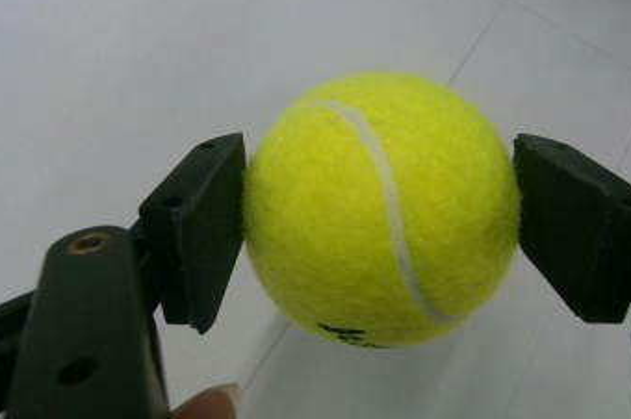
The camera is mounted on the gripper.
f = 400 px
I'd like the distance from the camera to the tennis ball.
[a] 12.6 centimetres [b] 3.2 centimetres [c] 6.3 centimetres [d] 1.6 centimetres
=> c
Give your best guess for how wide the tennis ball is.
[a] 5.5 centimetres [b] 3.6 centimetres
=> a
